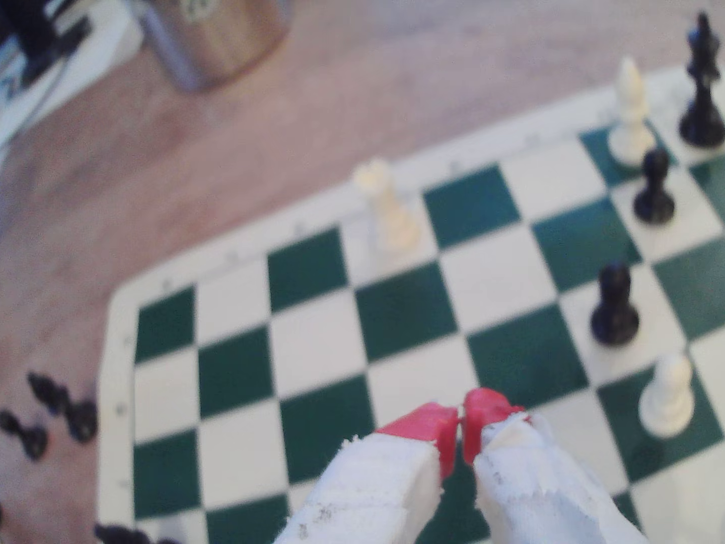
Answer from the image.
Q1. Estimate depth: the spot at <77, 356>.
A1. 29.4 cm

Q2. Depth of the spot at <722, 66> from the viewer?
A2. 25.5 cm

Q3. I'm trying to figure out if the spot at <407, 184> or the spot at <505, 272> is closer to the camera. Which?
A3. The spot at <505, 272>

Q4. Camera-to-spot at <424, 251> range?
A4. 25.2 cm

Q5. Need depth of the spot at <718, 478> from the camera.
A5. 15.5 cm

